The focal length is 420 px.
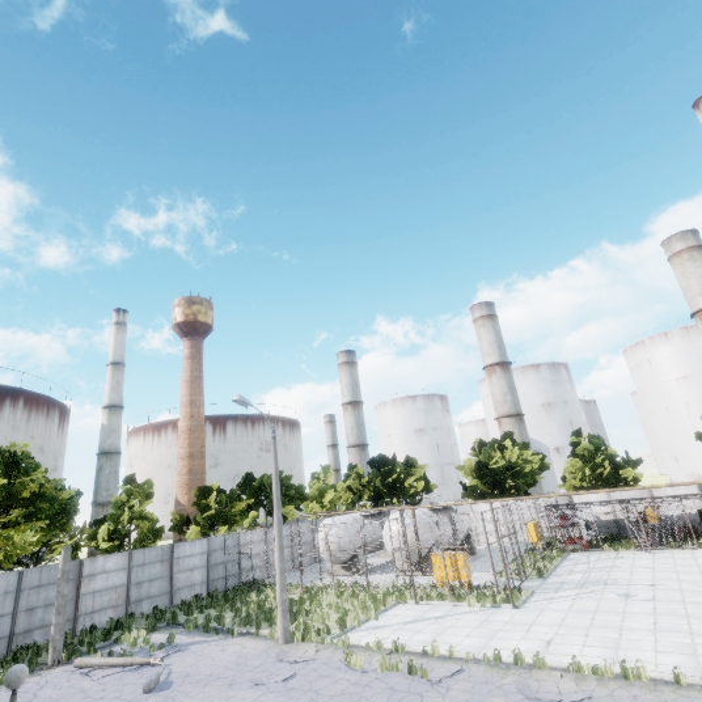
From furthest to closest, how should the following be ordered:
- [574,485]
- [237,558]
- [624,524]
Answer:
[574,485] → [624,524] → [237,558]

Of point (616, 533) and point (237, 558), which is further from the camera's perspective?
point (616, 533)

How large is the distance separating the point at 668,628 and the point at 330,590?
16572mm

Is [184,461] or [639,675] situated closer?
[639,675]

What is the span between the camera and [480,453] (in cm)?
4495

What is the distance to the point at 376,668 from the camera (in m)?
14.1

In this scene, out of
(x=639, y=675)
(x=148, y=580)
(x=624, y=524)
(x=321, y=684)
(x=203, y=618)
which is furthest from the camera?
(x=624, y=524)

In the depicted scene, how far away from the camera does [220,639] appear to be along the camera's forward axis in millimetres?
19101

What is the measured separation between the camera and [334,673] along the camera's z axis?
1417 centimetres

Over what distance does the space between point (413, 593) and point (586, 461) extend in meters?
23.6

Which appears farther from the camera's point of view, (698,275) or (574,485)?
(698,275)

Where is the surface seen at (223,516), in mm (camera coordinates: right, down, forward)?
(-10739, 13816, 34849)

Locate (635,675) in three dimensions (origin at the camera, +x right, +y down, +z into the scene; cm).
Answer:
(765, 875, 1186)

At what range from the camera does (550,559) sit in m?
27.5

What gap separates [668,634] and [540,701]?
6730 mm

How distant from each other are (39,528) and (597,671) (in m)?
25.5

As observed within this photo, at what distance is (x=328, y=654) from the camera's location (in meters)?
16.0

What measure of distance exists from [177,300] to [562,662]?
75250mm

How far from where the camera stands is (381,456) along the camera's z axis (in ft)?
157

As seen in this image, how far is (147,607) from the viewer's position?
25.6 metres

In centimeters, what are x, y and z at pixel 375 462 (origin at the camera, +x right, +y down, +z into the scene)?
(254, 1245, 4699)

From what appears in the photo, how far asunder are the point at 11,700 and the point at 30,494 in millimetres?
18996

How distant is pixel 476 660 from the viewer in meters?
14.1
